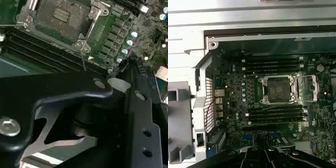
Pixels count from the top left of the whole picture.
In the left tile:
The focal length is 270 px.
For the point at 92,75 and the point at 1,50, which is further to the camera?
the point at 1,50

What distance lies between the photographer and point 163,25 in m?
0.34

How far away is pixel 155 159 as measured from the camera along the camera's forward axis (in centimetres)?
8.2

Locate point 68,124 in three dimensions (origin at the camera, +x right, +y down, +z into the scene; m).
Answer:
(-0.006, 0.017, 0.113)

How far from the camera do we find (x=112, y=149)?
90 millimetres

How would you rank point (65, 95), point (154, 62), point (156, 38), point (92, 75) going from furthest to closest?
1. point (154, 62)
2. point (156, 38)
3. point (92, 75)
4. point (65, 95)

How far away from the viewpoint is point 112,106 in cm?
11.6

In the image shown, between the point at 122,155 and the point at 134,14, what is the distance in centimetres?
27.7

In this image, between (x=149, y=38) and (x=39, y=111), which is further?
(x=149, y=38)

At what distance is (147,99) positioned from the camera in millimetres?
124

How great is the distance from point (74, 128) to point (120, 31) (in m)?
0.26

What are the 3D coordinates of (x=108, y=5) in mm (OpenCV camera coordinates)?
(31, -95, 334)

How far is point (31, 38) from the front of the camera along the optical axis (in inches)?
14.56

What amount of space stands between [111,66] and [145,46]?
2.10 inches

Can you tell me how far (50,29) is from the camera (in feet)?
1.18

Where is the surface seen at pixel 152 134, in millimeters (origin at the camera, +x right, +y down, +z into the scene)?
(24, 18, 94)

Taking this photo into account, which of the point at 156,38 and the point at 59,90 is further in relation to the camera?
the point at 156,38

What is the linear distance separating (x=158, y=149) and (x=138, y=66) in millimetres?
82

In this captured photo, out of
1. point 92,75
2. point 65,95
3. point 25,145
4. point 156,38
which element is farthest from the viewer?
point 156,38

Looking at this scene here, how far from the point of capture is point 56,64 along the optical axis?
0.38 m

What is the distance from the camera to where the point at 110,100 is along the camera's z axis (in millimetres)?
118

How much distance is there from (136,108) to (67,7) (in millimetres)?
258

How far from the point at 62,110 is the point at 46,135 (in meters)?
0.01
